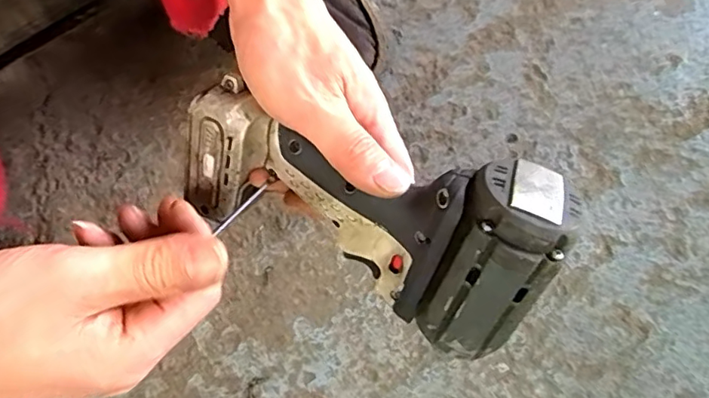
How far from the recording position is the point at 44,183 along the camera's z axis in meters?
0.46

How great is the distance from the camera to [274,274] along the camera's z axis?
44.2cm

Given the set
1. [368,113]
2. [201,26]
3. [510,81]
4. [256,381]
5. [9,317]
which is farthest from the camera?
[510,81]

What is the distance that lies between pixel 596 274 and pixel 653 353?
73 mm

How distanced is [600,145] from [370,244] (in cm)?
26.8

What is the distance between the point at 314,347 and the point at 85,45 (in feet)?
1.11

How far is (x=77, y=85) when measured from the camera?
48.7 cm

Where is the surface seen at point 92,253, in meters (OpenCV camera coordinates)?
(-0.108, 0.023, 0.229)

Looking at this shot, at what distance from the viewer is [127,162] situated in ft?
1.53

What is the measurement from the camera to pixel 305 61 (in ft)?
0.90

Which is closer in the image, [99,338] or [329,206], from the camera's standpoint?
[99,338]

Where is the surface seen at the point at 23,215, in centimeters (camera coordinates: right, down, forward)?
(-27.0, 1.3, 45.2)

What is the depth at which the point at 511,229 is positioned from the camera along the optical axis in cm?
26.1

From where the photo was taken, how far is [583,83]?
1.614 ft

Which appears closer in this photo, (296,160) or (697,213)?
(296,160)

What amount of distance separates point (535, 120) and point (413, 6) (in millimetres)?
152

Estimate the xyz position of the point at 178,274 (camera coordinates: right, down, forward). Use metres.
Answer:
(-0.074, 0.032, 0.232)

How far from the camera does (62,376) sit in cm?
22.1

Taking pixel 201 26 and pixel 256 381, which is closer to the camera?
pixel 201 26

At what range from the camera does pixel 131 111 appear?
0.48 m

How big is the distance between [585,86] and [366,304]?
273 mm

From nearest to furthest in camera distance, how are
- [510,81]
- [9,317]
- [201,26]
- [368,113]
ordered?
[9,317] → [368,113] → [201,26] → [510,81]

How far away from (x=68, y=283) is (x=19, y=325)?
0.02 meters
